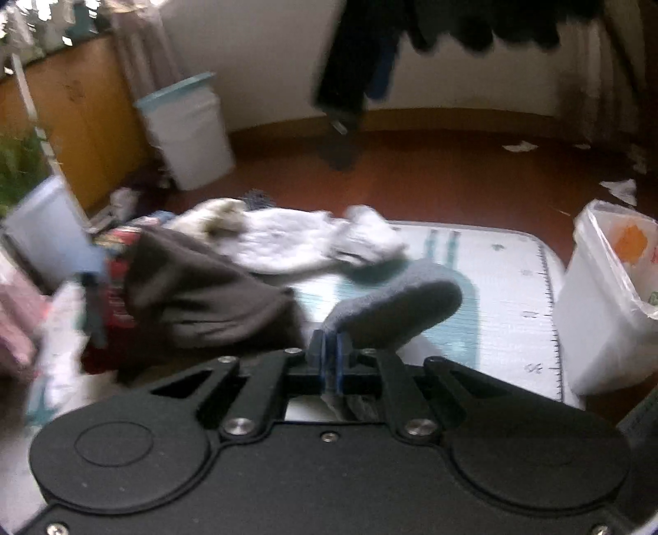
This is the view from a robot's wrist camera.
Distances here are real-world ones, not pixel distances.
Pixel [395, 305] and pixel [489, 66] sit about 119.2 centimeters from each other.
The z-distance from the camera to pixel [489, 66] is 85.1 centimeters.
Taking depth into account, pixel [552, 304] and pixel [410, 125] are 97.2 centimeters apart.
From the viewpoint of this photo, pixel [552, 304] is 40.7 centimeters away.
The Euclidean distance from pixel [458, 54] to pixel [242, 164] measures 101.4 centimeters.
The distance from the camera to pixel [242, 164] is 126.0 centimeters.
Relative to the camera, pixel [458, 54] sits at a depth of 86.9 centimeters.
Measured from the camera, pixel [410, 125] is 113.4 centimeters away.
